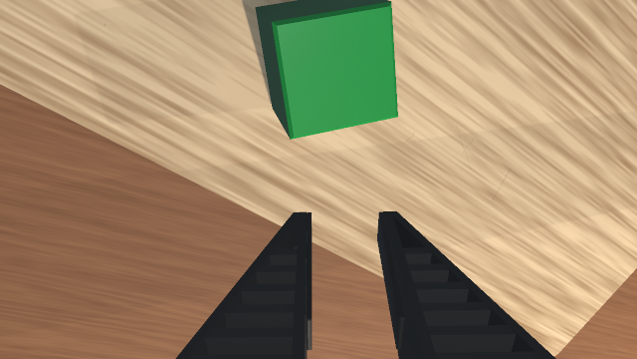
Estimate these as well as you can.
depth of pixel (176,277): 0.248 m
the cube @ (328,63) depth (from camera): 0.178 m
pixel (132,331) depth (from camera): 0.254 m
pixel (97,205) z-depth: 0.224 m
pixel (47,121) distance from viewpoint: 0.205 m
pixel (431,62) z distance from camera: 0.232 m
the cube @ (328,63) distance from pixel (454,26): 0.079 m
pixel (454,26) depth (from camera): 0.228 m
